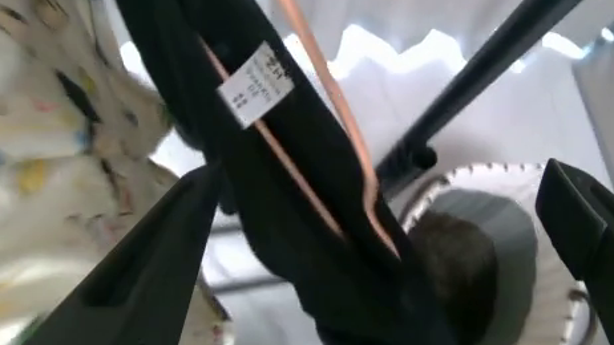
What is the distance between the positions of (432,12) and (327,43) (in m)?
0.29

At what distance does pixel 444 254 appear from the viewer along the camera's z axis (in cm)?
107.9

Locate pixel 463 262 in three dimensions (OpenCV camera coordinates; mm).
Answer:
(395, 227, 1060)

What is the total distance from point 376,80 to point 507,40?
97.1 centimetres

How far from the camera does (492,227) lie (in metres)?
0.97

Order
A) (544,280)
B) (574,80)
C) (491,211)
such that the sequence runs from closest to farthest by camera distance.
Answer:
(544,280) < (491,211) < (574,80)

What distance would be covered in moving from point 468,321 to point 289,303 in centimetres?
43.2

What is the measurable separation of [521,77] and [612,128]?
30.8 cm

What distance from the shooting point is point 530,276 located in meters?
0.82

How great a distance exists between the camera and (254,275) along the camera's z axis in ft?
3.49

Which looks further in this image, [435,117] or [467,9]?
[467,9]

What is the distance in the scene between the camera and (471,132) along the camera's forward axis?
1255mm

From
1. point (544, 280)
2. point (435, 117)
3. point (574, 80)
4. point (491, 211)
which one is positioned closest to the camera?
point (435, 117)

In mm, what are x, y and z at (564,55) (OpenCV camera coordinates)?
(832, -382, 1337)

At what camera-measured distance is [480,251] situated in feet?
3.37

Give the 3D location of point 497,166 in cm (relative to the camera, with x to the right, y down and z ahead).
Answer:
(33.0, -1.1, 72.3)

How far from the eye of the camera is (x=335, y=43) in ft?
3.69

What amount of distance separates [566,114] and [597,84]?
0.417 ft

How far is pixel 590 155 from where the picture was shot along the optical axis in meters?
1.28

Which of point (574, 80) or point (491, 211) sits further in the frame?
point (574, 80)

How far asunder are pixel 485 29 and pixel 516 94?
23.5cm

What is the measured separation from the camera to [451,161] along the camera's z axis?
1.24 meters
